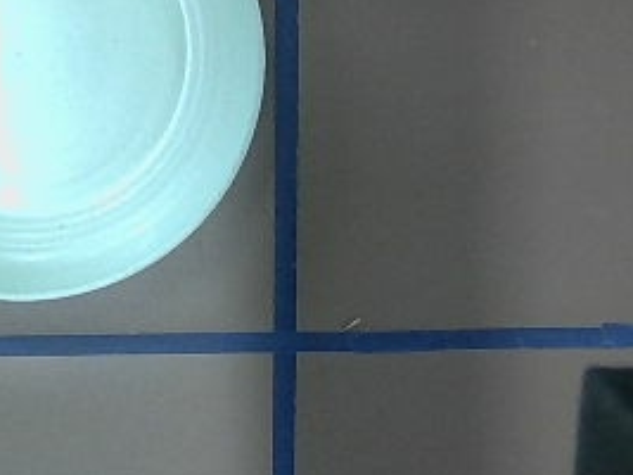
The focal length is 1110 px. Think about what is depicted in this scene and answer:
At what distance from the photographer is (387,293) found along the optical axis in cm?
49.3

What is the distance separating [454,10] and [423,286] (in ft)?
0.39

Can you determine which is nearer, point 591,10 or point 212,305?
point 591,10

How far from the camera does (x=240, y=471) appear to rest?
0.52 meters

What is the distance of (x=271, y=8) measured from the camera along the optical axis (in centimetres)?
44.3

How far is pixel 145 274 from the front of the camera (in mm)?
479

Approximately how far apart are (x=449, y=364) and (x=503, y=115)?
4.51 inches

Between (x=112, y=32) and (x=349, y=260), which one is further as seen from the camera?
(x=349, y=260)

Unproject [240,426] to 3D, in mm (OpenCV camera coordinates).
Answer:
(-35, 84, 510)

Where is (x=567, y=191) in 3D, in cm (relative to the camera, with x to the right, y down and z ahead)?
(10.4, -2.0, 48.4)

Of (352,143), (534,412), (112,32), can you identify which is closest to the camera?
(112,32)

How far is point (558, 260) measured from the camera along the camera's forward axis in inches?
19.51

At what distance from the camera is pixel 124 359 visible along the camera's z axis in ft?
1.62

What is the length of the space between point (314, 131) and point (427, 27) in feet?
0.20

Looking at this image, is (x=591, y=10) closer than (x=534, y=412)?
Yes

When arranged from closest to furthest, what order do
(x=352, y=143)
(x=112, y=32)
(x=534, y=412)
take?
(x=112, y=32), (x=352, y=143), (x=534, y=412)

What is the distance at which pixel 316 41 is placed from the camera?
45.0cm

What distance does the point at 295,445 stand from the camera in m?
0.52

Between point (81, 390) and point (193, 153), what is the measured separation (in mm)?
127

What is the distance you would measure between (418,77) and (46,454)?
0.24 m

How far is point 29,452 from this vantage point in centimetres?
50.5

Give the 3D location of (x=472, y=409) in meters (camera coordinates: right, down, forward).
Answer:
(0.068, 0.076, 0.518)

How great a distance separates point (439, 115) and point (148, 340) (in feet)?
0.52
